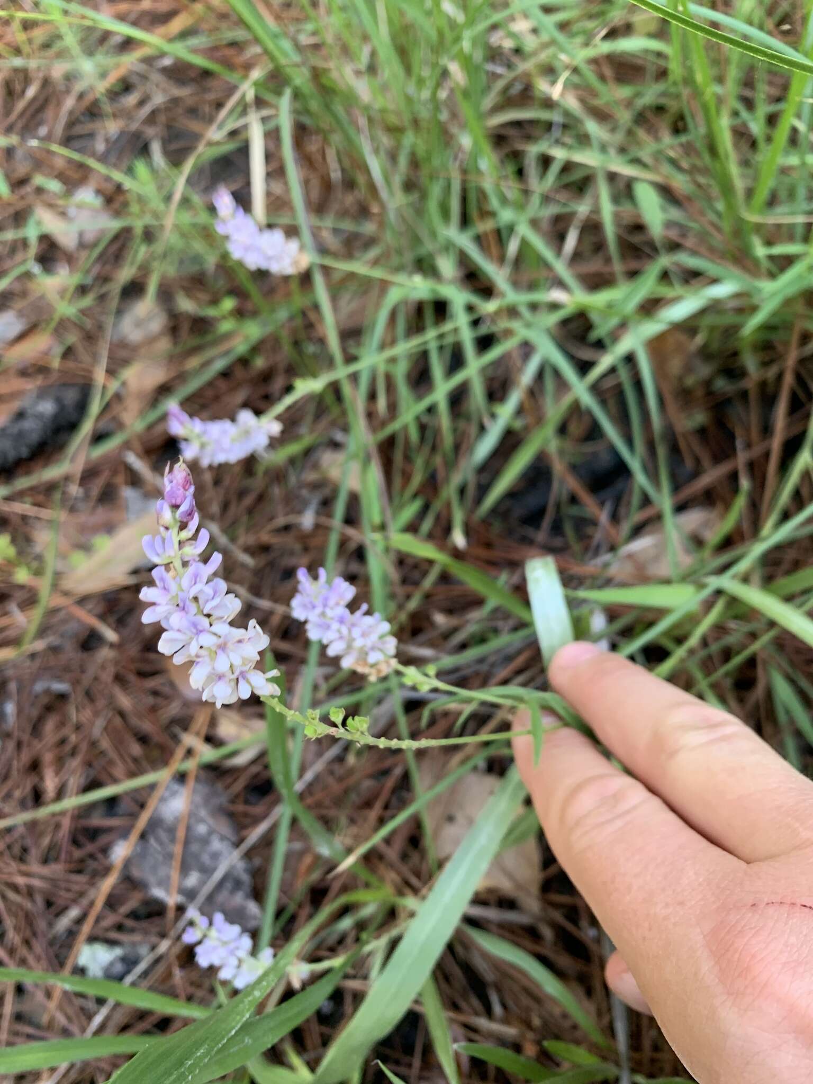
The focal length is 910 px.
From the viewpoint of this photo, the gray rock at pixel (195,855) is 26.9 centimetres away.
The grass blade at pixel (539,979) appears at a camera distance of 23.3 centimetres.
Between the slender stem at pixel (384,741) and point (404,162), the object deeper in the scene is point (404,162).
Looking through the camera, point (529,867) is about 25.4 centimetres away.
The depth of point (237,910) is 25.9 centimetres.
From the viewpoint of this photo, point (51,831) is 28.1 centimetres away.
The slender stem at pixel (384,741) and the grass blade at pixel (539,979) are 10.9 centimetres apart.
